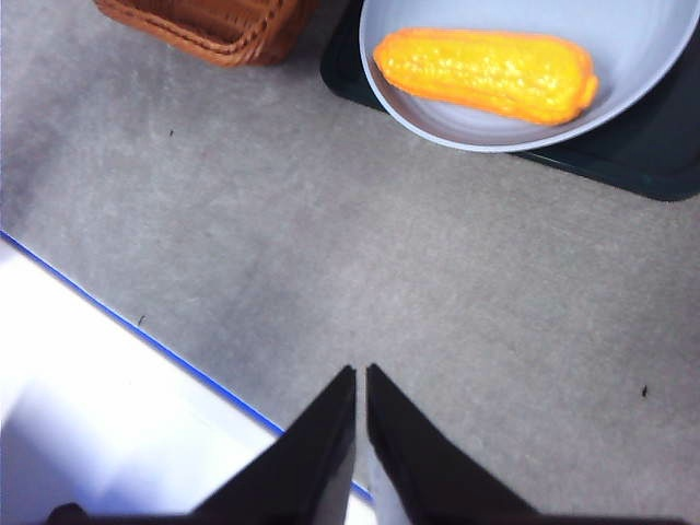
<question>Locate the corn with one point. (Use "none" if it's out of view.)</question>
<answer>column 487, row 74</answer>
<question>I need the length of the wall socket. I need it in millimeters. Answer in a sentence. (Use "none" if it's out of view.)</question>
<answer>none</answer>
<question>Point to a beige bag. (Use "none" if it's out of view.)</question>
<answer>none</answer>
